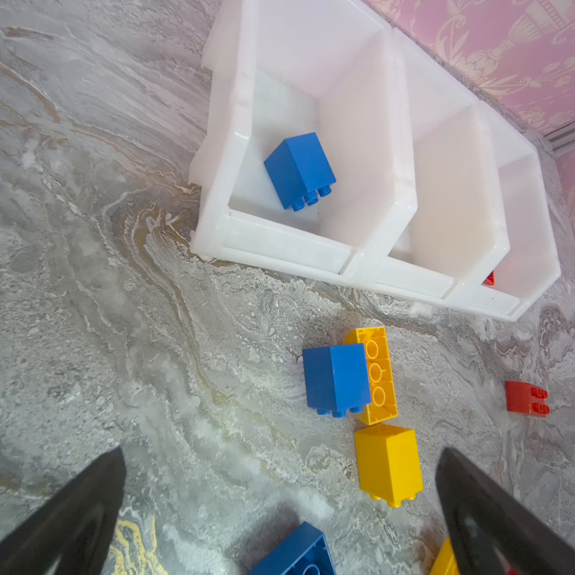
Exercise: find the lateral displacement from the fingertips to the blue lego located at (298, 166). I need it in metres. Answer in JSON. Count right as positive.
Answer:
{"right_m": 0.013}
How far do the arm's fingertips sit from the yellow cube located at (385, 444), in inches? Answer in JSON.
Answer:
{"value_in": 6.1}
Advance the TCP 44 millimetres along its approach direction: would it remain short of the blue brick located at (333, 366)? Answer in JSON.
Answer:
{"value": true}
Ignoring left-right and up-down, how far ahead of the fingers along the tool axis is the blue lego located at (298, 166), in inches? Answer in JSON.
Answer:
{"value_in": 6.8}
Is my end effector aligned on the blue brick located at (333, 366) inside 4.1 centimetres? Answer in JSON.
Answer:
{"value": false}
